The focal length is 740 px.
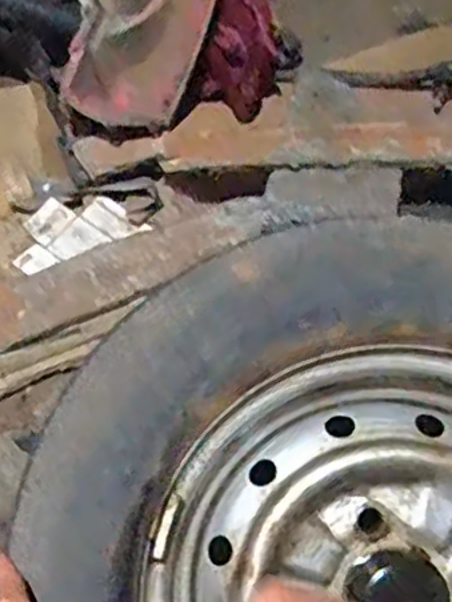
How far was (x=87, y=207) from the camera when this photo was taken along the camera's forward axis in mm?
1025

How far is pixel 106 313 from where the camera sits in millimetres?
915

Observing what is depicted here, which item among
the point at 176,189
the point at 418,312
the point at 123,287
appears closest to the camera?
the point at 418,312

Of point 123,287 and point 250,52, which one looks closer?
point 123,287

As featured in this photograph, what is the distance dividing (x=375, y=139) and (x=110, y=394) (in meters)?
0.612

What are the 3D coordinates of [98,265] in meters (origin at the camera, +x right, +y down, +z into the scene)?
(-0.164, -0.044, 0.949)

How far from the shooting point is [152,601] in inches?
19.73

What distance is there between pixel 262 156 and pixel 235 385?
1.671ft

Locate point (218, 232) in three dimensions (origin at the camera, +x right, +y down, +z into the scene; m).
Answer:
(-0.012, -0.089, 1.008)

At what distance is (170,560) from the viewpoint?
512 mm

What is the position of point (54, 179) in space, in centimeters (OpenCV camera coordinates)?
(-24.9, -17.5, 108.5)

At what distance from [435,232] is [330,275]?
3.18 inches

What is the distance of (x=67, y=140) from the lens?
1.105 metres

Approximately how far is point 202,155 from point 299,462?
52.5 cm

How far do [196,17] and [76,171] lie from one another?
27.1 centimetres

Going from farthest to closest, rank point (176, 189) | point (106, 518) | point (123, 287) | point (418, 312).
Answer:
1. point (176, 189)
2. point (123, 287)
3. point (418, 312)
4. point (106, 518)

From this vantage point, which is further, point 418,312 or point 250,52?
point 250,52

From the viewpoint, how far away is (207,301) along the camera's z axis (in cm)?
53.6

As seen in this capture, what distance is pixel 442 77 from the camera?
1147 mm

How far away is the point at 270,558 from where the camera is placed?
51.0cm

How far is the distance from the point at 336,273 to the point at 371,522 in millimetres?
183

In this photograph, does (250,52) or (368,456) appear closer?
(368,456)

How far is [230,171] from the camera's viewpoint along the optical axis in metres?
0.970
